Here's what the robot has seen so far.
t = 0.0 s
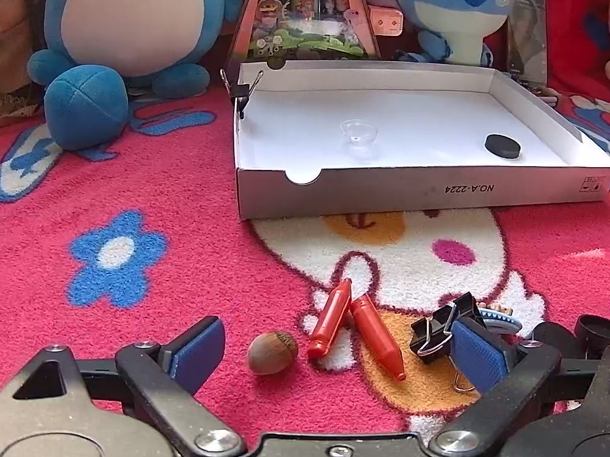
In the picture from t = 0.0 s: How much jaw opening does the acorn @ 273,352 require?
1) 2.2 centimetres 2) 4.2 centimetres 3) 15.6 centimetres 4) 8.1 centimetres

1

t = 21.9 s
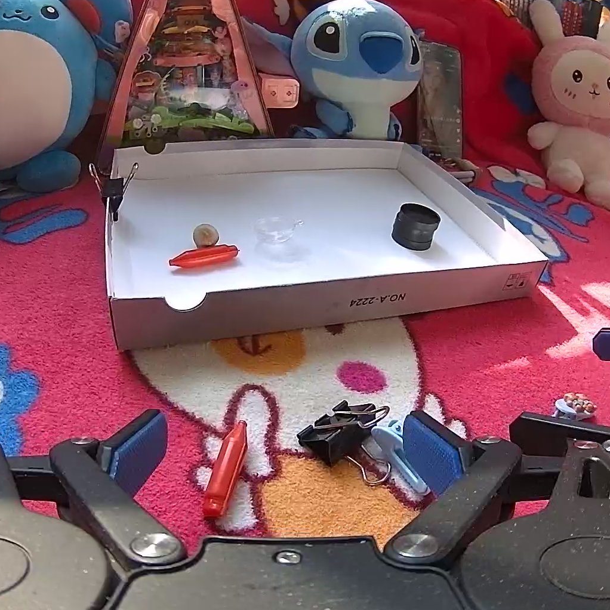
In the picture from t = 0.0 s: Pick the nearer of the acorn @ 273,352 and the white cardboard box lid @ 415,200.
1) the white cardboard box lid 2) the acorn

2

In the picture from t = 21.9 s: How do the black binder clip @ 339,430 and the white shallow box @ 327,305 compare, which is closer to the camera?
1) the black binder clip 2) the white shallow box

1

